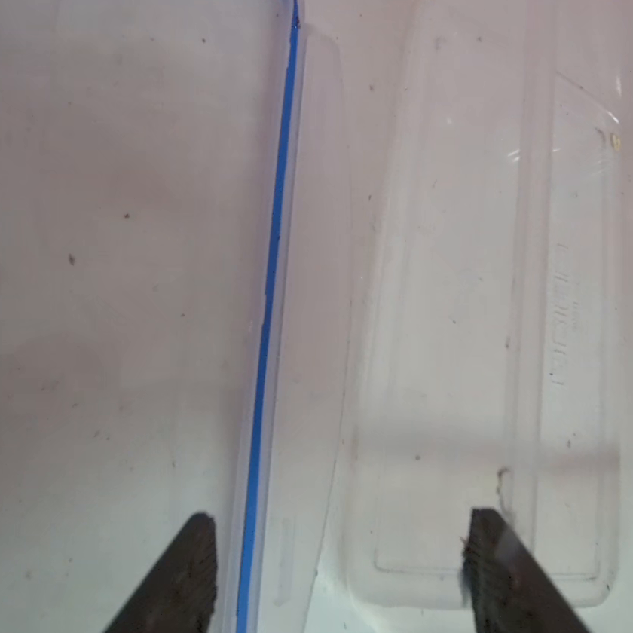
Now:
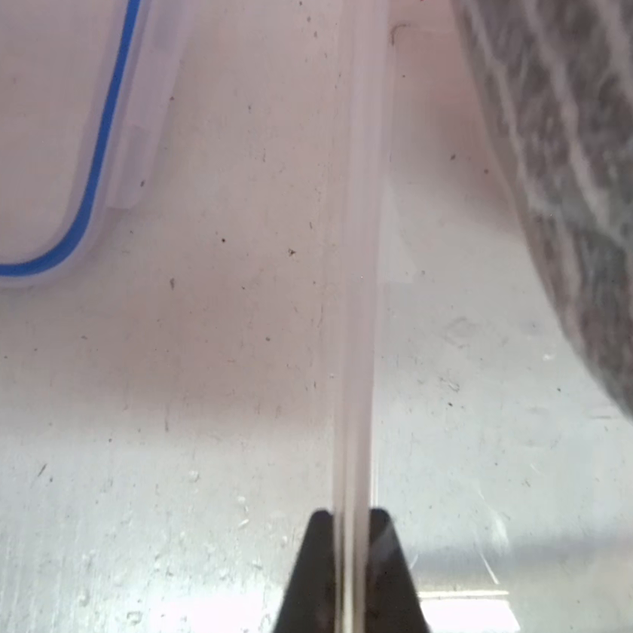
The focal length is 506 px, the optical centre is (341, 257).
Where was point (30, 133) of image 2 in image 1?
[49, 631]
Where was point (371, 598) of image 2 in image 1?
on the gripper
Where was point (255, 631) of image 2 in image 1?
out of view
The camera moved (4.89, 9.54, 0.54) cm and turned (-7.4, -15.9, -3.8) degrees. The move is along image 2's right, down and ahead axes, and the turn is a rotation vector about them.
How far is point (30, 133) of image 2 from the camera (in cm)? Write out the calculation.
In image 1: (49, 631)
Lens distortion: small, but non-square pixels can throw off triangulation
Depth by eye ≈ 14.0 cm
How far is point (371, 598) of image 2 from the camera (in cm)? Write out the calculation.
In image 1: it moves with the camera, so can't triangulate
Depth by eye ≈ 7.1 cm
